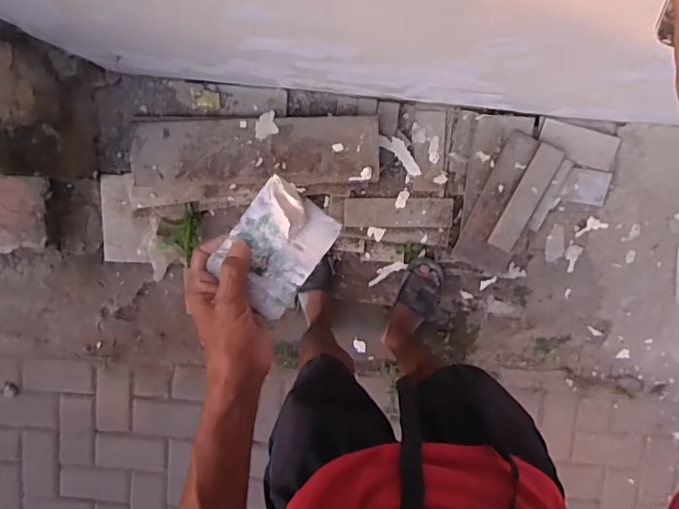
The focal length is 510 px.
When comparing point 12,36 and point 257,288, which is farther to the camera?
point 12,36

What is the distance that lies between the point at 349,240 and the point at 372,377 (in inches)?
15.88

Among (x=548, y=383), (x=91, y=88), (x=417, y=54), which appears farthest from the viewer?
(x=548, y=383)

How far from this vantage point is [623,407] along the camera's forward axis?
146.0 cm

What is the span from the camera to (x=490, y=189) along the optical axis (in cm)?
132.4

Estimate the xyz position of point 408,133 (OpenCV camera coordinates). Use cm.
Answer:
(17.5, -30.6, 130.8)

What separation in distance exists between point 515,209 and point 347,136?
1.552ft

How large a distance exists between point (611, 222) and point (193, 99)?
112.2cm

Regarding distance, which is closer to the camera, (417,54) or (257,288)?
(257,288)

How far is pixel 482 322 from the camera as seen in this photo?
1447 millimetres

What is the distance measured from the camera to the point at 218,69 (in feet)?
3.618

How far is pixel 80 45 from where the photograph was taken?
0.985m

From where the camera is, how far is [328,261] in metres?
1.386

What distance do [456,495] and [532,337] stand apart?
3.394 feet

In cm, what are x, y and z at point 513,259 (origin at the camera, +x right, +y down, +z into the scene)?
(47.6, 1.4, 140.4)

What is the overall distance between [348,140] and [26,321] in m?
1.059

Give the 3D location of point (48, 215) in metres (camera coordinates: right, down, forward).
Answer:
(-0.756, -0.101, 1.340)

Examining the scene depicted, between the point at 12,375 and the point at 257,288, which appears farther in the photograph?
the point at 12,375

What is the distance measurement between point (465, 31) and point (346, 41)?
214mm

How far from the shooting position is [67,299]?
4.719 feet

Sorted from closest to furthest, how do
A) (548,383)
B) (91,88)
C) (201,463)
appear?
1. (201,463)
2. (91,88)
3. (548,383)

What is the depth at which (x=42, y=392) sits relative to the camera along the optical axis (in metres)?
1.535

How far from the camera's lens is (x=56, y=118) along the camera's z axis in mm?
1119
